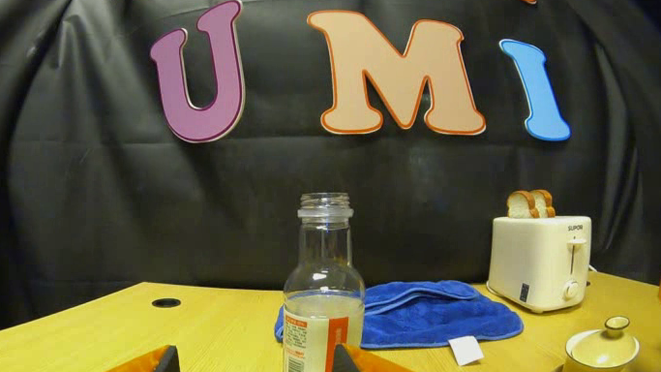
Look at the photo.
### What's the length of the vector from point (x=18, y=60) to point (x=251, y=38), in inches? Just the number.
24.6

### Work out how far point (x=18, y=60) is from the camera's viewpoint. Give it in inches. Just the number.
16.7

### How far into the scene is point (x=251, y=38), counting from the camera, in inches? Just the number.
22.9

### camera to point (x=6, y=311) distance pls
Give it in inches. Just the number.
14.3

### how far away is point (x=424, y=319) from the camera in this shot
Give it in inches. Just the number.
14.1

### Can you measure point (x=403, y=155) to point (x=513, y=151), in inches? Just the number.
9.9

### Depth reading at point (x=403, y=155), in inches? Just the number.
22.2

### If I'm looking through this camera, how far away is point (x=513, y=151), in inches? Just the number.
22.2

